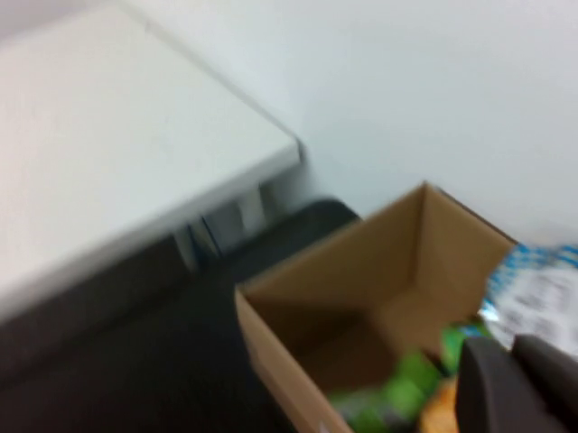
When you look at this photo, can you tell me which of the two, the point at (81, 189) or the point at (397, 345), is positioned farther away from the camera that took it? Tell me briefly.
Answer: The point at (81, 189) is farther.
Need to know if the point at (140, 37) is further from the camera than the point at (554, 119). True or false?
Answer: True
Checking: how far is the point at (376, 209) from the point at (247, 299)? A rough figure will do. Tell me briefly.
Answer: About 257 millimeters, straight-line.
